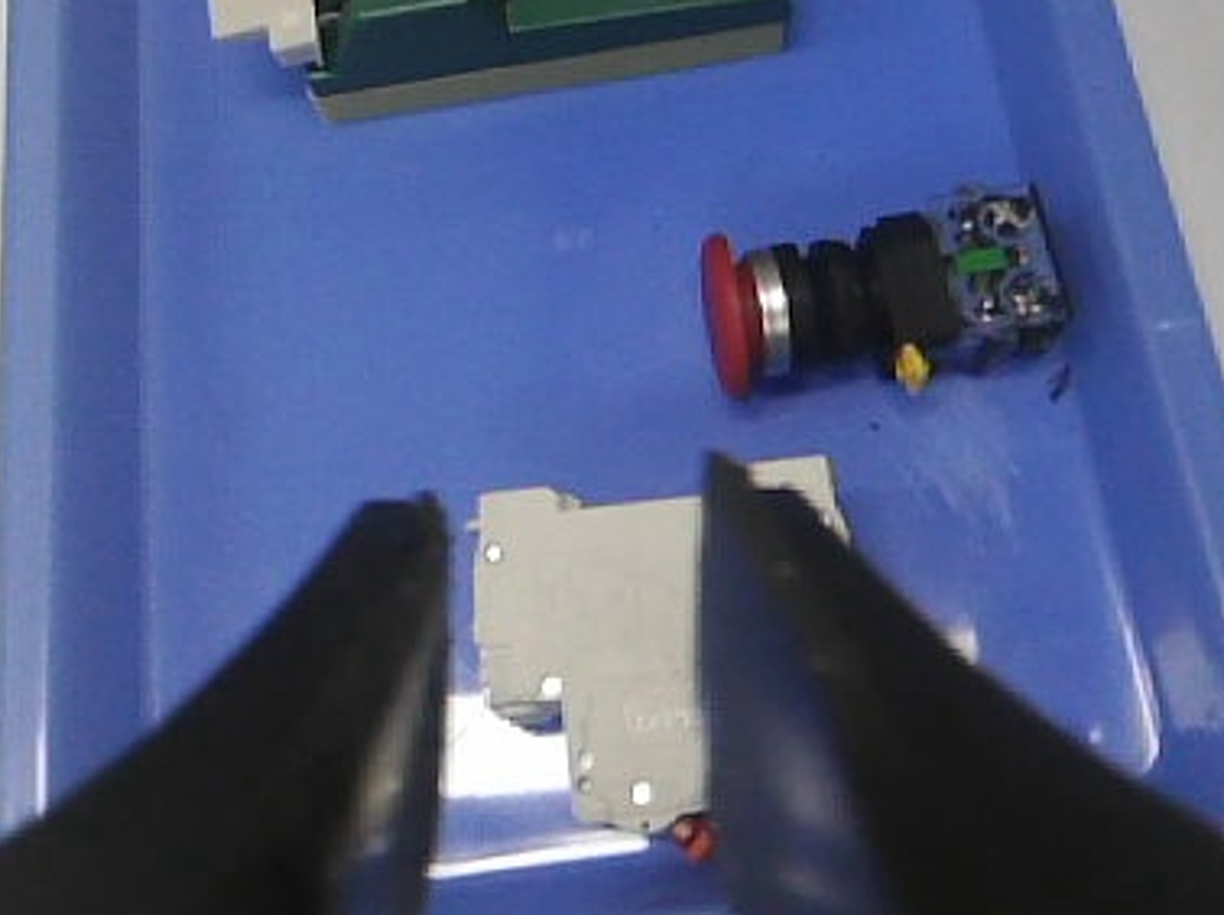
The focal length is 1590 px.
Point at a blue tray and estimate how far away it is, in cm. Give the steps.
Position in the image: (280, 319)
Edges: (7, 195), (1173, 219)
Apparent size = √((1173 − 7)² + (219 − 195)²) = 1166 px
Physical size ≈ 26.7 cm
Depth = focal length × physical size / apparent size = 1590 × 26.7 / 1166 = 36.4 cm
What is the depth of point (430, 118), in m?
0.407
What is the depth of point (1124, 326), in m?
0.341
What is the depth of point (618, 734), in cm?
31.1
